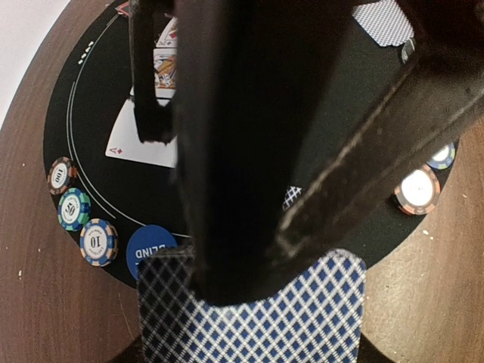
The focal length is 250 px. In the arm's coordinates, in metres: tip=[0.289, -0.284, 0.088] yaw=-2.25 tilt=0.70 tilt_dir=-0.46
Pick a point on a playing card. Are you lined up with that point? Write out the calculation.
Playing card: pixel (125, 147)
Spot straight below the gripper: (251, 321)
Offset right in the image ≈ -0.129 m
Offset up in the image ≈ 0.118 m
Image right, in the arm's axes = (cos(yaw), sin(yaw)) = (cos(-2.25), sin(-2.25)) = (-0.628, -0.778)
Image up, in the arm's axes = (-sin(yaw), cos(yaw)) = (0.778, -0.628)
Move = offset right * image right + offset up * image up = -0.129 * (-0.628, -0.778) + 0.118 * (0.778, -0.628) = (0.173, 0.026) m
Target = tip + move = (0.289, -0.284) + (0.173, 0.026) = (0.462, -0.258) m
Length of the move = sqrt(0.173^2 + 0.026^2) = 0.175 m
Lined up (within 0.02 m)? 0.175 >= 0.02, so no
